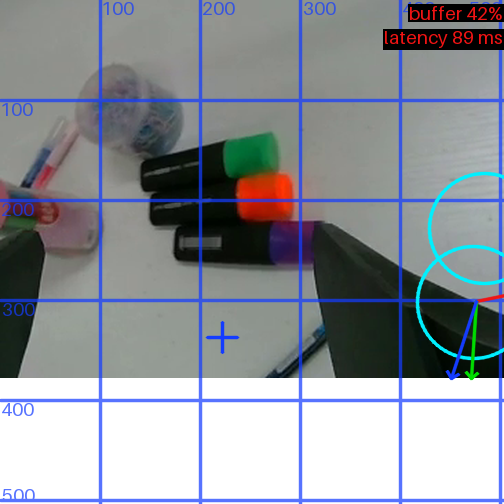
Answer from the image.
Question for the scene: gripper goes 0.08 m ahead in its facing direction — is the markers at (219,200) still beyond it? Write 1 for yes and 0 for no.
1
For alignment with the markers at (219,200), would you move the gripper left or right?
Relative to the end effector, the markers at (219,200) falls on the right.
